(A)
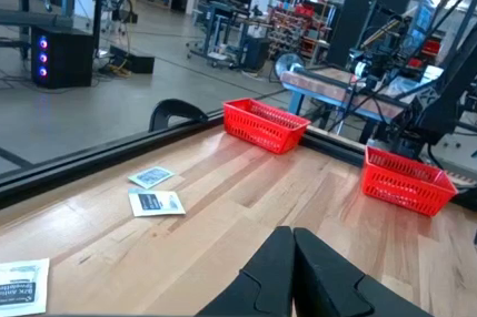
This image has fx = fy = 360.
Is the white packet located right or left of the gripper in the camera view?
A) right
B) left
B
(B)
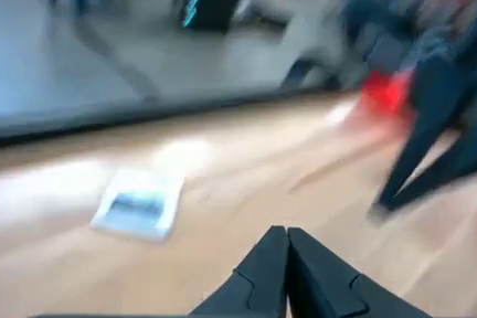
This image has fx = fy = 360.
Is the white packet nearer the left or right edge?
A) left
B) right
A
